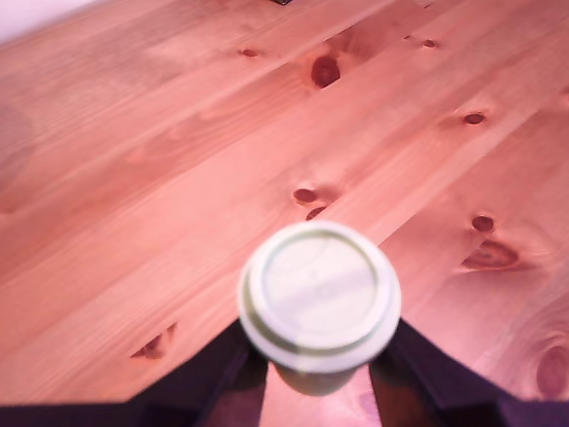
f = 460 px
Input: Please identify which of the pale grey-green capsule @ [319, 295] and pixel [343, 7] is nearest the camera.
Output: pale grey-green capsule @ [319, 295]
Input: Who is nearer to the camera, pixel [213, 114] or pixel [367, 305]?
Output: pixel [367, 305]
Input: Compute the norm of the vector from pixel [343, 7] to the pale grey-green capsule @ [319, 295]. Report lengths in inches.
Output: 17.7
Input: which is deeper pixel [389, 412] or pixel [560, 260]
Output: pixel [560, 260]
Input: Depth estimate for pixel [245, 119], please. Report lengths in inches.
Output: 15.2
Input: Checking: how far is pixel [3, 16] from my camera right now? Report lengths in inches.
Output: 17.1
Input: how far is it pixel [389, 412] to pixel [367, 305]
Report lengths in inches.
Output: 1.0
